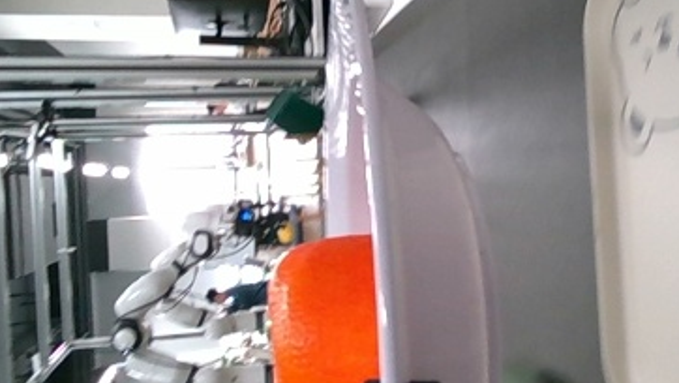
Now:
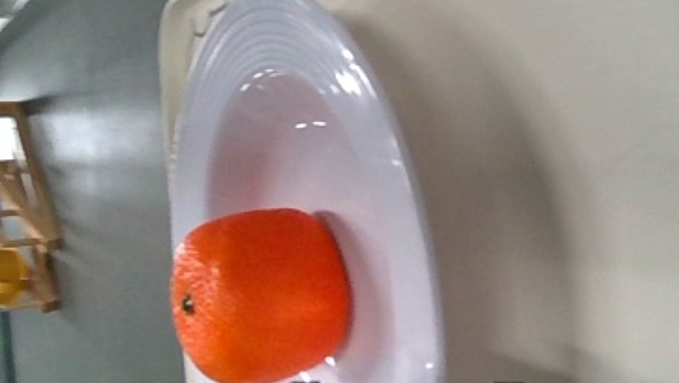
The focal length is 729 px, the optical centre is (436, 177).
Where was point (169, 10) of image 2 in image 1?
out of view
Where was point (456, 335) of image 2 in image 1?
out of view
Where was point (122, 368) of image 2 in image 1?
[496, 343]
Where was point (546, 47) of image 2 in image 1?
out of view
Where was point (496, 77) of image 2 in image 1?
out of view
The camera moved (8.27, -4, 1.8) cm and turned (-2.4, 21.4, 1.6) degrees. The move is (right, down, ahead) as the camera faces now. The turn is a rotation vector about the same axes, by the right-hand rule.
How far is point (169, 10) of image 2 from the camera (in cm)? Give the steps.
In image 1: out of view, so can't triangulate
Estimated depth: about 42.4 cm
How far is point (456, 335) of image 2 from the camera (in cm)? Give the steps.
In image 1: out of view, so can't triangulate
Estimated depth: about 23.7 cm
